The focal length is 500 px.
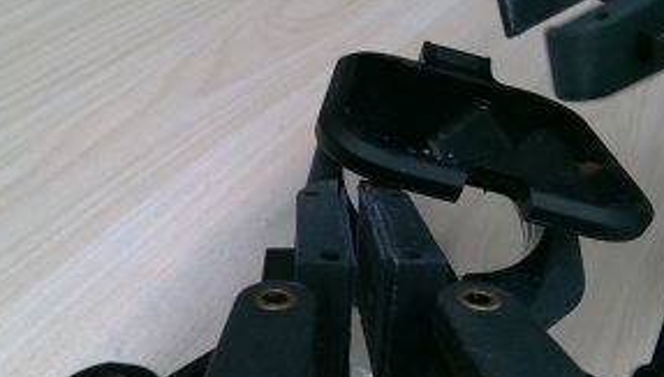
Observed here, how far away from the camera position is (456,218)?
0.796ft

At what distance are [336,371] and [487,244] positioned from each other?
0.562 feet

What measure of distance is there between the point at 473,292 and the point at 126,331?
0.488 ft

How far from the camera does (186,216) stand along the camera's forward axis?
21.6cm

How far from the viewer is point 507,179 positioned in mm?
127

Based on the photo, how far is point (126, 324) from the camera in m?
0.18

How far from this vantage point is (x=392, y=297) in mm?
77

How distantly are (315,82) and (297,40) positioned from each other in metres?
0.04

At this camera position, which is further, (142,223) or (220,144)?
(220,144)

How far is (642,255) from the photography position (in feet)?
0.82

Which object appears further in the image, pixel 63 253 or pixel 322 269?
pixel 63 253

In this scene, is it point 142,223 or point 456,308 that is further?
point 142,223

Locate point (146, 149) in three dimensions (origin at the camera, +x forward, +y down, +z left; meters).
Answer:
(0.237, -0.018, 0.088)

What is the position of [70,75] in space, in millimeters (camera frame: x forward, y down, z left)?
(259, -59, 136)

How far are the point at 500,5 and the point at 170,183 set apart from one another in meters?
0.15

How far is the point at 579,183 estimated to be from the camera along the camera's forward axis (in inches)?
5.12

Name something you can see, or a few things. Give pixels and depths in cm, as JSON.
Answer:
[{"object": "lid", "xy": [473, 142], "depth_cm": 13.9}]

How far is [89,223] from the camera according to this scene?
206 millimetres
